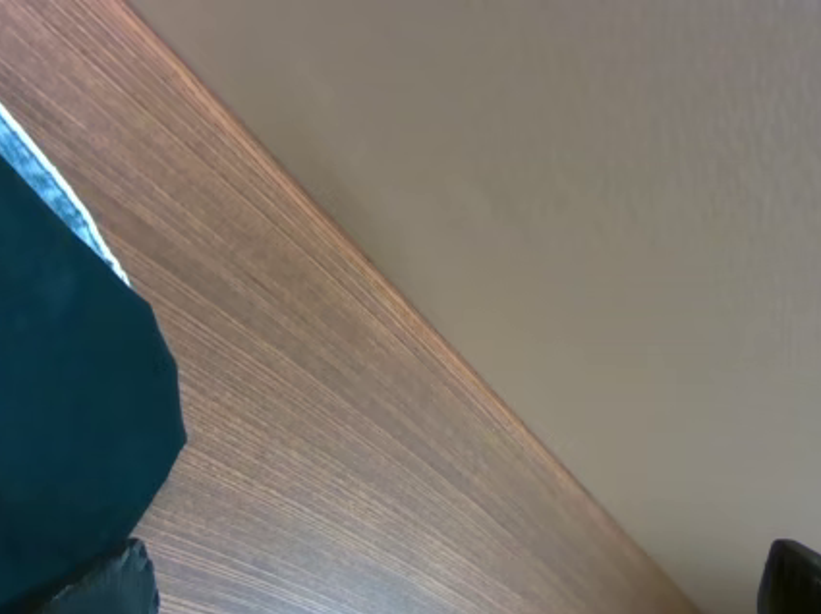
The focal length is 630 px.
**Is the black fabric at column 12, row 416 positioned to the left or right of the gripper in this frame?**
Left, as far as I can tell.

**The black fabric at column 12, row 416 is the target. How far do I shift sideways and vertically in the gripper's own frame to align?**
It's 13.2 centimetres to the left and 2.6 centimetres down in the gripper's frame.

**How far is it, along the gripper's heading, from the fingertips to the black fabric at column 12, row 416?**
About 8.4 centimetres, forward only.

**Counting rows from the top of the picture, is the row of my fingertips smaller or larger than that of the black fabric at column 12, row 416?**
The row number is larger for the fingertips.

